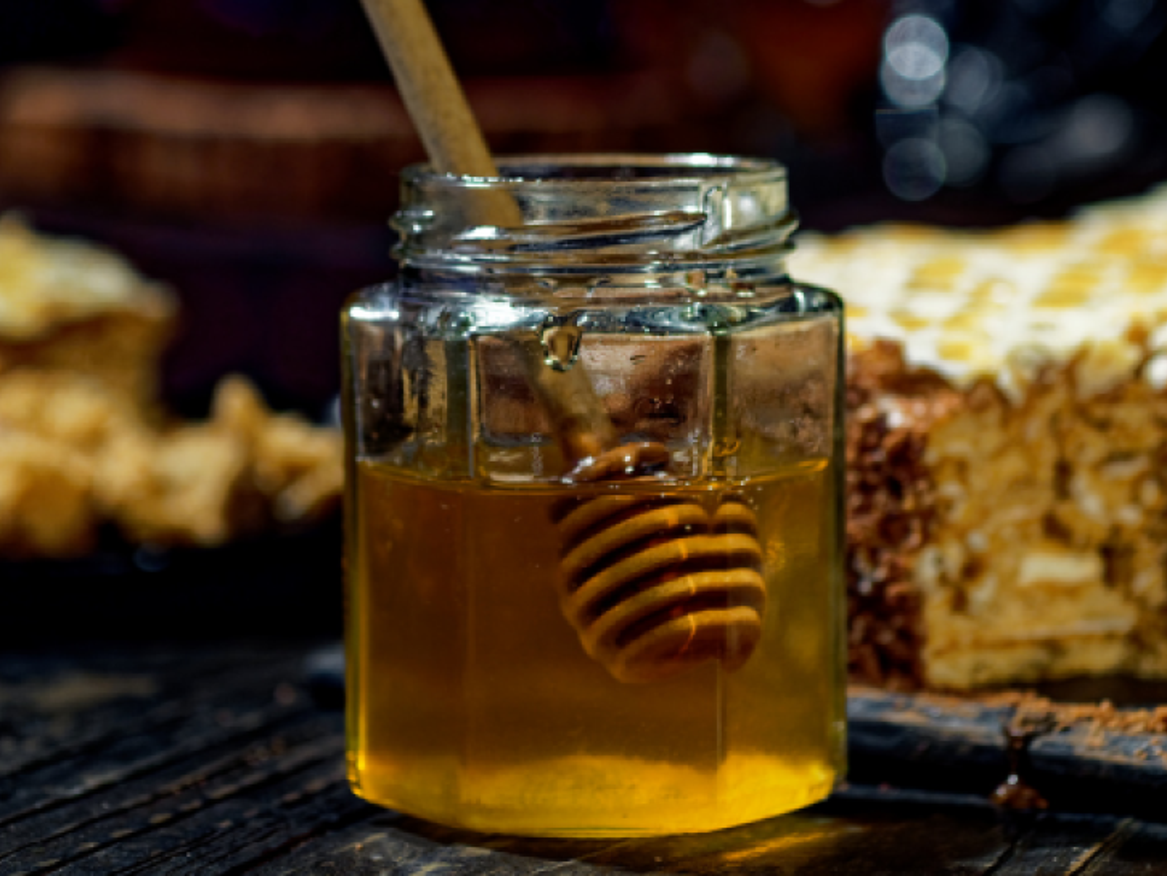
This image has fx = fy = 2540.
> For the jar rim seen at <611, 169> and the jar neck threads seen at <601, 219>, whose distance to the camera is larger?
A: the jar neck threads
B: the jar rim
B: the jar rim
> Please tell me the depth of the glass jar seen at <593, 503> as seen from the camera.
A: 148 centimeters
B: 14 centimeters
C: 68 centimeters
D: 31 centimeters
D: 31 centimeters
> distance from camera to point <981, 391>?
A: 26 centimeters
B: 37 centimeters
B: 37 centimeters
